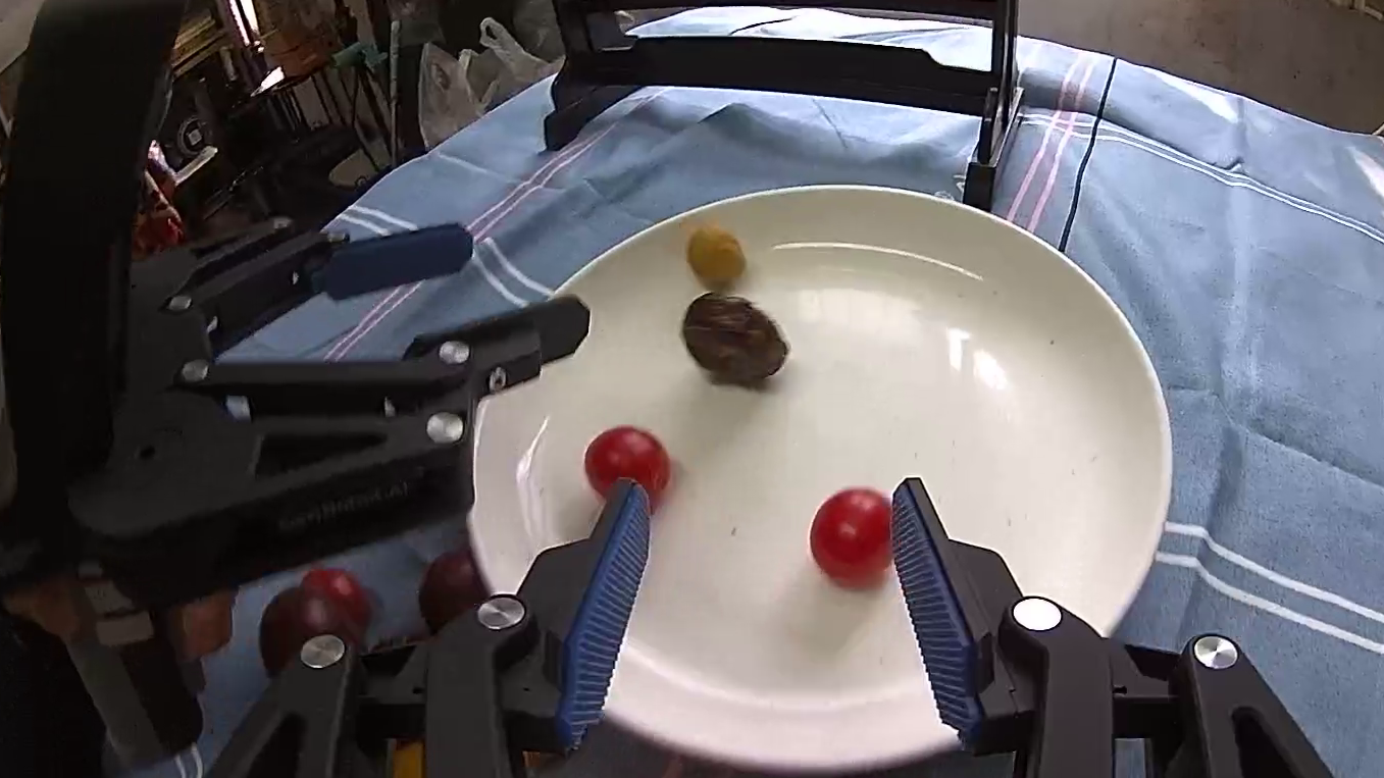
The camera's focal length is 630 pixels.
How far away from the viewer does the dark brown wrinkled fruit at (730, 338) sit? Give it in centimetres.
I'd say 23.8 centimetres.

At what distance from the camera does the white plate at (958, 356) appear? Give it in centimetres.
The white plate at (958, 356) sits about 25.4 centimetres away.

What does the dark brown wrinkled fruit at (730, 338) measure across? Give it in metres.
Close to 0.043 metres.

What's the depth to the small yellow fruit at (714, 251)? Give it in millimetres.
Depth: 285 millimetres.

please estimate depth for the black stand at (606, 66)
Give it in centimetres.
It's about 49.2 centimetres away.

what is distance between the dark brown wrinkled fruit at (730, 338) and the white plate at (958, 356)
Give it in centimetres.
Close to 9.5 centimetres.

